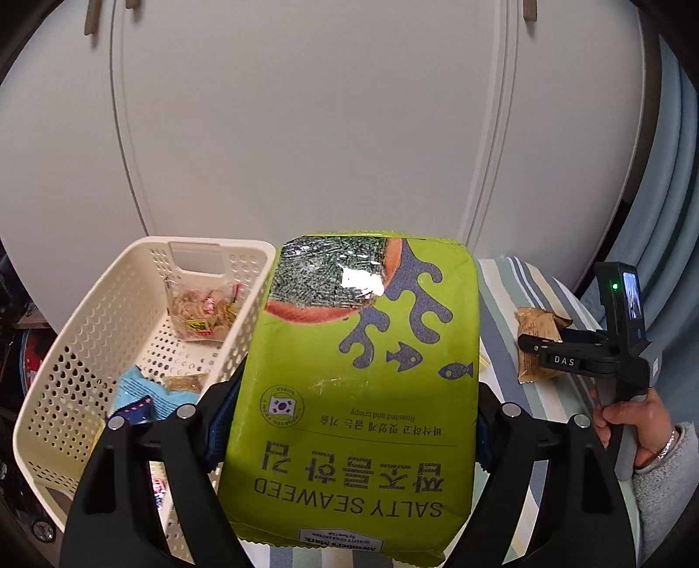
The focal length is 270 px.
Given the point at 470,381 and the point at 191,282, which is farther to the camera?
the point at 191,282

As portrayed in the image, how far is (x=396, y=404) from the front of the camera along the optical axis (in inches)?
2.86

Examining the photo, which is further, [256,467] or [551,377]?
[551,377]

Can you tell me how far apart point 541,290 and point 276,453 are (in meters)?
0.452

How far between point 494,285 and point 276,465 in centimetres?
38.6

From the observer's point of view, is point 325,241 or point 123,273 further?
point 123,273

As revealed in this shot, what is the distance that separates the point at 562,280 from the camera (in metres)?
0.512

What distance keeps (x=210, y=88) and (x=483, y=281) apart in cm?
43.1

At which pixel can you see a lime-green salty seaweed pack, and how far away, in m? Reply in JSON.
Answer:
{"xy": [363, 372], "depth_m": 0.078}

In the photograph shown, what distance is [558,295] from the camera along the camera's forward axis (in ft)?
1.157

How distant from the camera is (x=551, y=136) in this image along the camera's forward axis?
0.901 feet

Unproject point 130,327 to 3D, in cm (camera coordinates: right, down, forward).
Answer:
(-22.8, 4.3, 21.6)

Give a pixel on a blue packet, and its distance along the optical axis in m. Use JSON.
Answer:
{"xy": [140, 393], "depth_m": 0.176}

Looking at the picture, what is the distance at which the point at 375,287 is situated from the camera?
93mm

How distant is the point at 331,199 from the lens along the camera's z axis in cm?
31.3

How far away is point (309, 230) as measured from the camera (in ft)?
1.105

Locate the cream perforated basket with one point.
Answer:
(88, 332)

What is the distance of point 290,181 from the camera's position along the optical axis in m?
0.289

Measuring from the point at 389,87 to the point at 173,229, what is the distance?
0.311 meters

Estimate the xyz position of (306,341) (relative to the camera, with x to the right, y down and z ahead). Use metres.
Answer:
(-0.013, 0.017, 0.085)
